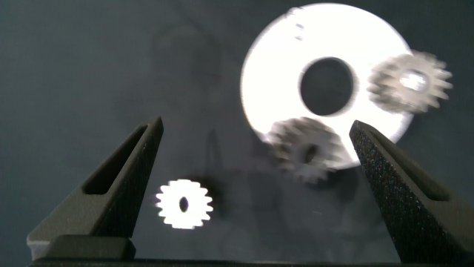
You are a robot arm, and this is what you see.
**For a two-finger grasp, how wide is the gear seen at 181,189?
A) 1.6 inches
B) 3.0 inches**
A

